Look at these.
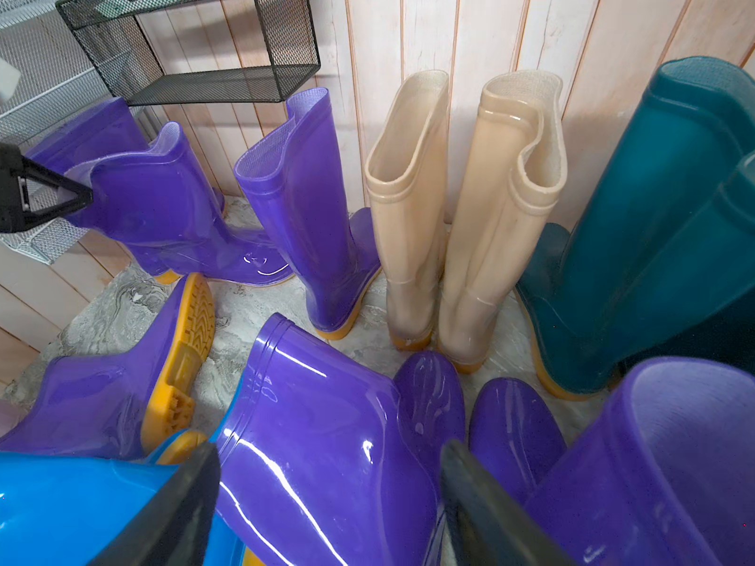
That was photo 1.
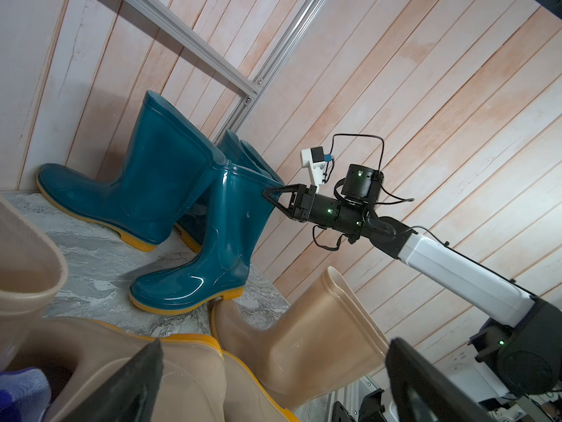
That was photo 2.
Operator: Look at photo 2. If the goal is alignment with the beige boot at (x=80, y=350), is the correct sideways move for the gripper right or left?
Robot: left
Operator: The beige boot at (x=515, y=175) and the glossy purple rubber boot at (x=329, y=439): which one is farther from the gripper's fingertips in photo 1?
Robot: beige boot
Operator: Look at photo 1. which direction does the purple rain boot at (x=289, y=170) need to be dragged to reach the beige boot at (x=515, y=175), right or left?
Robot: right
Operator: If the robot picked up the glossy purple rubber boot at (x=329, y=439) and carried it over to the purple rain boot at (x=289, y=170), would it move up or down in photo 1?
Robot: up
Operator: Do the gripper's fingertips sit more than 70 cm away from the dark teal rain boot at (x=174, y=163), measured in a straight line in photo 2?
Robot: No
